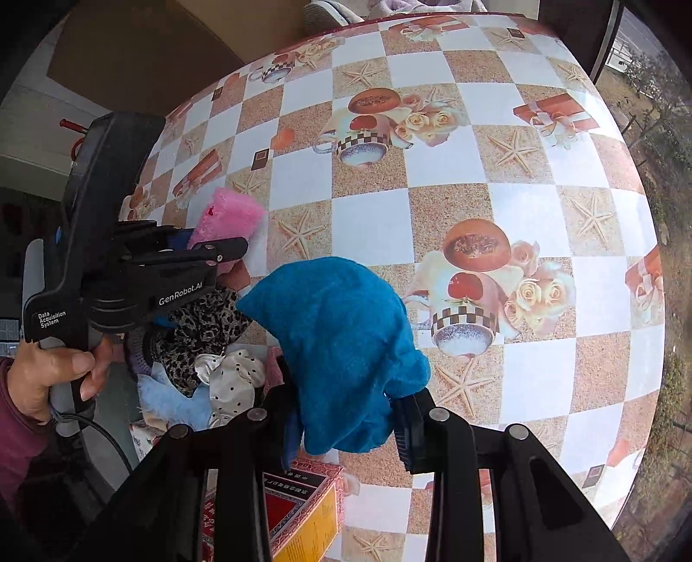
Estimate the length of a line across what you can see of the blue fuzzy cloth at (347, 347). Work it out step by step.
Actual span ≈ 4.5 cm
Opposite edges: (291, 375), (408, 319)
Apparent span = √((408 − 291)² + (375 − 319)²) = 130 px
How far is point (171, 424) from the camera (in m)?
0.218
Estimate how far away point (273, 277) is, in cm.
10.6
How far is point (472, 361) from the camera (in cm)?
17.8
